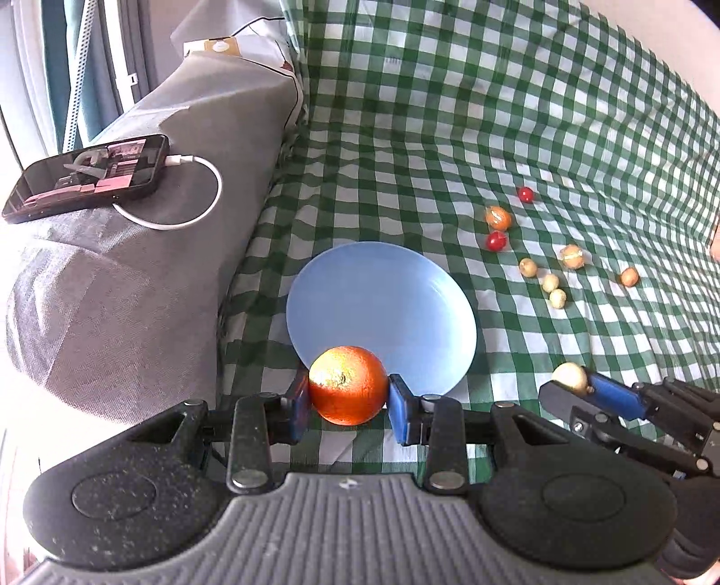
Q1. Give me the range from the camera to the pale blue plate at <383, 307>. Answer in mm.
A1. 354 millimeters or so.

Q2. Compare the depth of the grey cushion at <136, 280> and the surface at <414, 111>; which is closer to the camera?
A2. The grey cushion at <136, 280> is closer.

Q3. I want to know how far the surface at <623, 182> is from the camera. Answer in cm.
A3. About 58.0 centimeters from the camera.

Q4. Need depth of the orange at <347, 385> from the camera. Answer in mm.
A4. It's roughly 128 millimeters from the lens.

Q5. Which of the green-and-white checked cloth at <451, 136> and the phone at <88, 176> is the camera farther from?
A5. The green-and-white checked cloth is the farther one.

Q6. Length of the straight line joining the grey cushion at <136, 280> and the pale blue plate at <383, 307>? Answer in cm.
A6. About 24.3 centimeters.

